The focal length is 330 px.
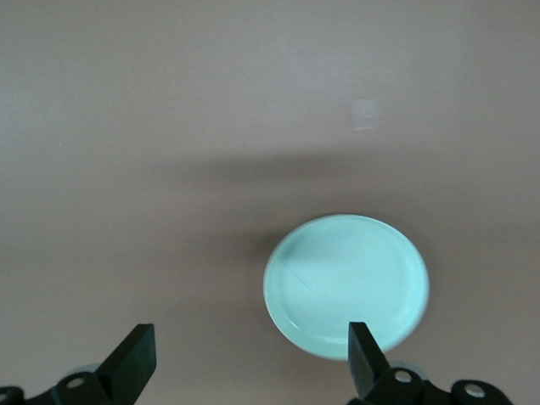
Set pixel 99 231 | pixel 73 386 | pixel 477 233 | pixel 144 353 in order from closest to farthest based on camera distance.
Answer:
1. pixel 73 386
2. pixel 144 353
3. pixel 477 233
4. pixel 99 231

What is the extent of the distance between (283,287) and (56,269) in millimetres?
293

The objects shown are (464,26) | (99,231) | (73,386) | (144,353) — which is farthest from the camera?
(99,231)

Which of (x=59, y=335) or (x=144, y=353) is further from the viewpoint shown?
(x=59, y=335)

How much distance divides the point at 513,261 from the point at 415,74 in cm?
23.9

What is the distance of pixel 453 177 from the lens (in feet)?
1.15

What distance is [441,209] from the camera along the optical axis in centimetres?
36.0

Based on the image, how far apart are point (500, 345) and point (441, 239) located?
164 millimetres

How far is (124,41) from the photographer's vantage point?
0.34 metres

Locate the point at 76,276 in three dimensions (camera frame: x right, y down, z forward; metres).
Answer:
(-0.249, 0.095, 0.423)

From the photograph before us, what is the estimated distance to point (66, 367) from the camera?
0.46m

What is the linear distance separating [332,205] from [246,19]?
212 millimetres

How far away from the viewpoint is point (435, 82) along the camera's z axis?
0.33 metres

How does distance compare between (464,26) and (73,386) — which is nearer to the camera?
(73,386)

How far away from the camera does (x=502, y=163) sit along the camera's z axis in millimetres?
341

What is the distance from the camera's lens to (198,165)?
370 mm

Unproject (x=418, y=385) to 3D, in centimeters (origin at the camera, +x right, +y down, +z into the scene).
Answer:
(4.5, 5.6, 9.8)

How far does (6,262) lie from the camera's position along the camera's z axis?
427mm

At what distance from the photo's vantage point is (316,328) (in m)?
0.40

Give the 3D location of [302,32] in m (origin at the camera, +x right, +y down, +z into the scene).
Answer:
(0.032, -0.168, 0.325)

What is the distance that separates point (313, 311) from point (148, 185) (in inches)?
9.74

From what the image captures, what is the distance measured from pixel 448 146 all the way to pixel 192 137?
273 mm

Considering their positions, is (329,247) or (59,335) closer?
(329,247)
